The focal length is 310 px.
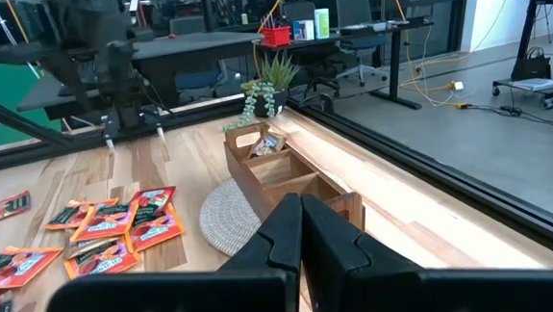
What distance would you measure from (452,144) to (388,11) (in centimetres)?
297.6

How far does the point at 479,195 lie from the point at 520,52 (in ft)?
11.923

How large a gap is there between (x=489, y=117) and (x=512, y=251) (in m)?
2.972

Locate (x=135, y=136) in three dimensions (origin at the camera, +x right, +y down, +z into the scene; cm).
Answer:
(-31.8, -4.4, 69.4)

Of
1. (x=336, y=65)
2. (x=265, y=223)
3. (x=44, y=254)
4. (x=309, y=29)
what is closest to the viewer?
(x=265, y=223)

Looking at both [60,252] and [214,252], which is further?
[60,252]

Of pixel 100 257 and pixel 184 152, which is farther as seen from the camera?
pixel 184 152

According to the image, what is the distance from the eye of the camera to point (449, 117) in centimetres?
282.7

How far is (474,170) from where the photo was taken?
200.1cm

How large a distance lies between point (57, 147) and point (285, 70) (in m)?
0.523

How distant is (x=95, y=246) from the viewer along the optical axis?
0.363m

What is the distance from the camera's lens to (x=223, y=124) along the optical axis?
0.717 metres

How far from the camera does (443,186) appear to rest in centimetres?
39.6

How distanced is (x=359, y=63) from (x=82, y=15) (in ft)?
13.585

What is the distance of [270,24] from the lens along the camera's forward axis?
99.90 inches

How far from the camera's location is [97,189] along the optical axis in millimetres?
501

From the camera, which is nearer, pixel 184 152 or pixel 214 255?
pixel 214 255

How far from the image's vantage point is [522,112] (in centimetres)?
272.0

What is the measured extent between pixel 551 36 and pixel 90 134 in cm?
499.1

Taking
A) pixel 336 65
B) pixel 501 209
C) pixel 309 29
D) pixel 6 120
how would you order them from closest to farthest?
pixel 501 209 < pixel 6 120 < pixel 309 29 < pixel 336 65

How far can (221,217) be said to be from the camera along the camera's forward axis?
1.276ft

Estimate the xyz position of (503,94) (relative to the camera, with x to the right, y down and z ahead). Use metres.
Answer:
(2.312, -0.623, 3.136)

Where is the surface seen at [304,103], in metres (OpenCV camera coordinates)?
(0.065, -0.122, 0.725)
